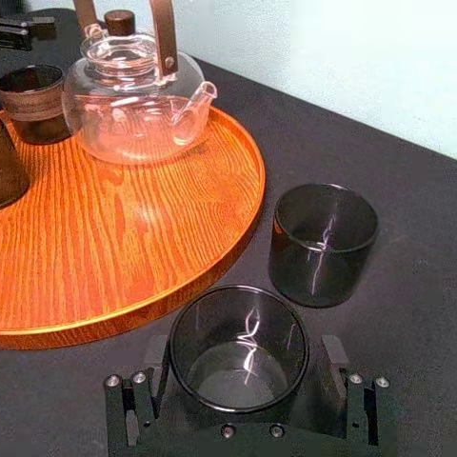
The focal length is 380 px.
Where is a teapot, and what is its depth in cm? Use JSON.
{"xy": [137, 97], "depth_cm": 32.4}
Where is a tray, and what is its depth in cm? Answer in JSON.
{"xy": [108, 247], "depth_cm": 29.6}
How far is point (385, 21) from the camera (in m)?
0.36
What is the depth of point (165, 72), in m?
0.31
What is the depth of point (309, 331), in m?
0.25
